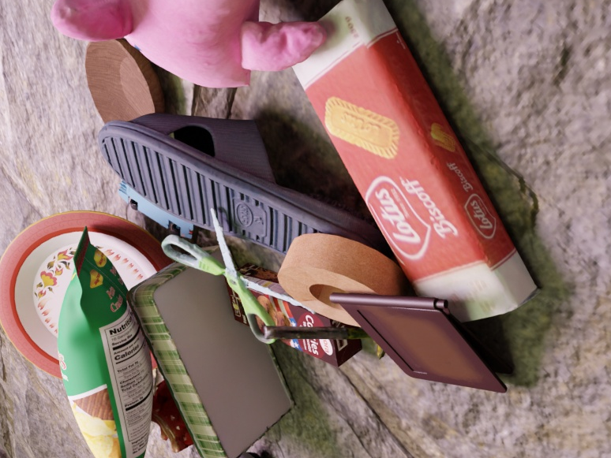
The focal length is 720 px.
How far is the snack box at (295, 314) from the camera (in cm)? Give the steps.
Edges: (229, 290), (357, 353)
Real span ≈ 13.3 cm
Span in the image = √((357 − 229)² + (353 − 290)²) = 143 px
Distance from the camera = focal length × real span / span in the image = 720 × 13.3 / 143 = 67.0 cm
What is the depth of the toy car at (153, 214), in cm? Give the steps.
Edges: (118, 190), (195, 236)
Real span ≈ 9.5 cm
Span in the image = √((195 − 118)² + (236 − 190)²) = 90 px
Distance from the camera = focal length × real span / span in the image = 720 × 9.5 / 90 = 76.0 cm
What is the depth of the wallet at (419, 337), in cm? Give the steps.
Edges: (331, 295), (506, 390)
Real span ≈ 14.0 cm
Span in the image = √((506 − 331)² + (390 − 295)²) = 199 px
Distance from the camera = focal length × real span / span in the image = 720 × 14.0 / 199 = 50.7 cm
